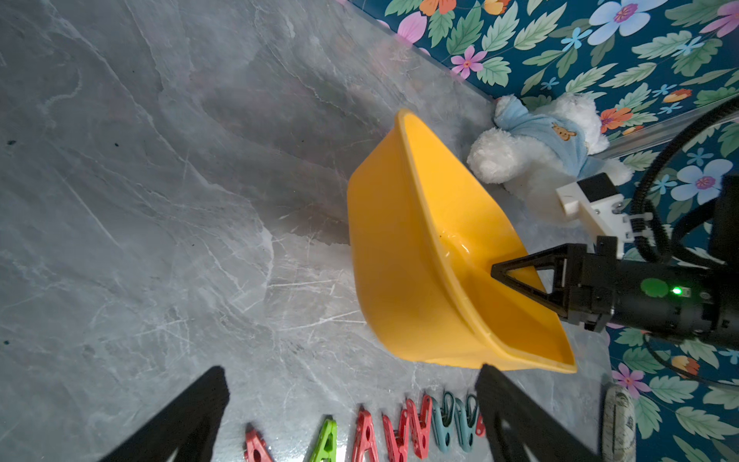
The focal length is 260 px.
Operator: Is the spot at pixel (504,80) more than 0.7 m from where the picture was taken?
Robot: No
Operator: What is the depth value of the spot at pixel (330,19), in metres?
Robot: 0.340 m
Operator: Checking: how far is the spot at pixel (250,99) from my camera right now, in metres?
Robot: 0.266 m
Operator: The spot at pixel (330,377) or the spot at pixel (644,448), farther from camera?
Robot: The spot at pixel (644,448)
Operator: Camera-to-spot at pixel (285,415) range, in metres?
Robot: 0.230 m
Operator: What's the distance from my viewpoint to the spot at pixel (638,384), in metres?
Robot: 0.517 m
Operator: If you stretched a string from the spot at pixel (504,80) straight to the spot at pixel (250,99), how long would it be, in metres?
Robot: 0.457 m
